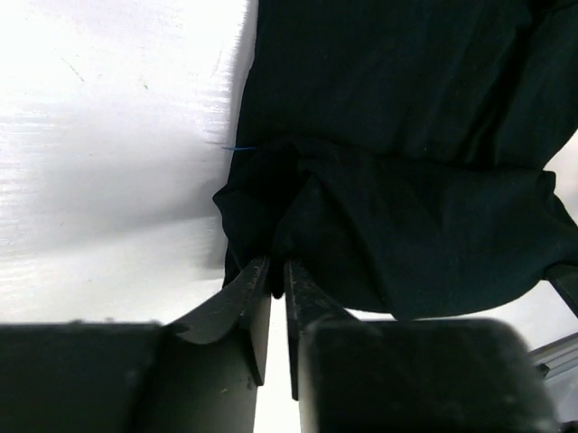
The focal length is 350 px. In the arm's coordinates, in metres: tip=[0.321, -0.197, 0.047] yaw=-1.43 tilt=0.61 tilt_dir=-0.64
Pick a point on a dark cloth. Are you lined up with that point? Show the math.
Dark cloth: at (404, 122)
Where the gripper would land if it went straight down: (267, 248)
Error right in the image ≈ 0.090 m
Error up in the image ≈ 0.043 m
Image right, in the arm's axes = (cos(yaw), sin(yaw)) = (cos(-1.43), sin(-1.43)) = (0.140, -0.990)
Image up, in the arm's axes = (-sin(yaw), cos(yaw)) = (0.990, 0.140)
Move = error right · image right + error up · image up = 0.090 · (0.140, -0.990) + 0.043 · (0.990, 0.140) = (0.055, -0.083) m
Goal = tip + move = (0.321, -0.197) + (0.055, -0.083) = (0.376, -0.280) m
Distance to move = √(0.055² + (-0.083)²) = 0.100 m
Lined up (within 0.02 m)? 0.100 ≥ 0.02, so no
